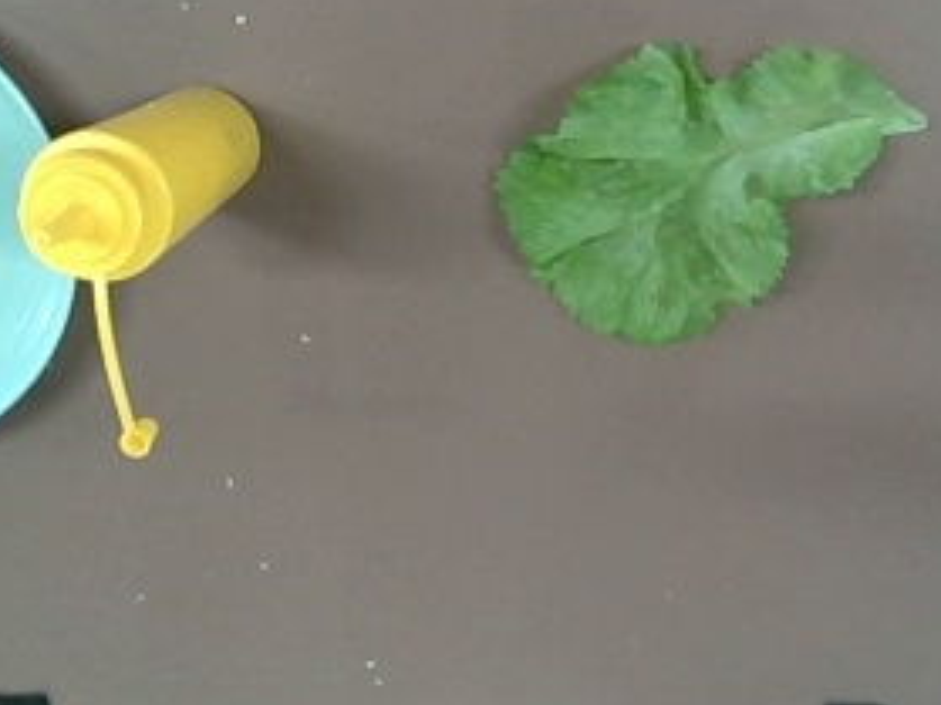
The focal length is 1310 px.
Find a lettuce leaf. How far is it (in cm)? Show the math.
Position in the image: (642, 210)
Edge pixels: (562, 302), (812, 52)
Size in the image = sqrt((812 - 562)**2 + (302 - 52)**2) = 354 px
Real size ~ 14.4 cm
Distance = focal length * real size / size in the image = 1310 * 14.4 / 354 = 53.3 cm
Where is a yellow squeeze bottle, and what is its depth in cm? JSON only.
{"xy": [133, 183], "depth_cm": 39.2}
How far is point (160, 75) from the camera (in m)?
0.531
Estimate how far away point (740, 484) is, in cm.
57.3
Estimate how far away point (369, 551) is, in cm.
58.3
